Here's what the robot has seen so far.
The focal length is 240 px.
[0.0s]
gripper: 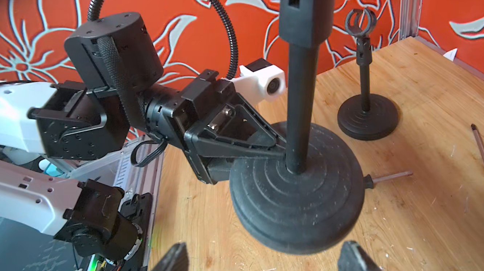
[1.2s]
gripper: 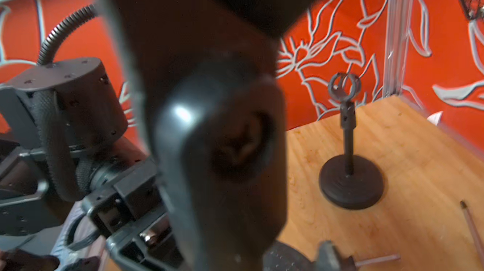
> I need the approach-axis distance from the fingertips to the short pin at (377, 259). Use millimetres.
168 millimeters
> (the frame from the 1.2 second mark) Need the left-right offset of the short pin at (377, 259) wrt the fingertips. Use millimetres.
160 millimeters right
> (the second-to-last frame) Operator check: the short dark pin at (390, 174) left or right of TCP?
Right
